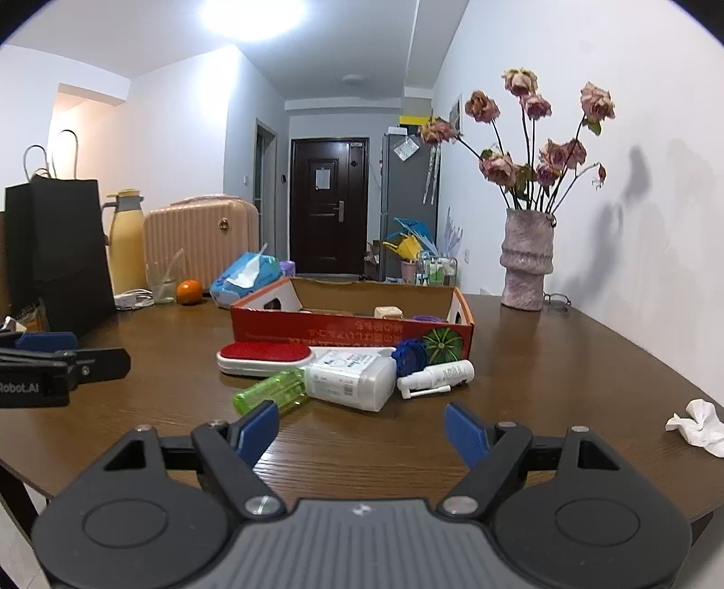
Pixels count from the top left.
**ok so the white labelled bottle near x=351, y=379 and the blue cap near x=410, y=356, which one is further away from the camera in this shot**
I think the blue cap.

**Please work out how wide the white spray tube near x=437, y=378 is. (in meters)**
Approximately 0.032m.

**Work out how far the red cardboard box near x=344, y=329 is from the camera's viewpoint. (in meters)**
Looks like 0.432m.

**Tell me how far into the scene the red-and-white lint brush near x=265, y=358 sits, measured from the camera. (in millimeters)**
Around 396mm.

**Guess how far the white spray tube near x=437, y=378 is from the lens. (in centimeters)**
37.5cm, roughly.

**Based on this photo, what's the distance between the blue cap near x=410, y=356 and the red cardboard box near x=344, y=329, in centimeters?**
9.4cm or so.

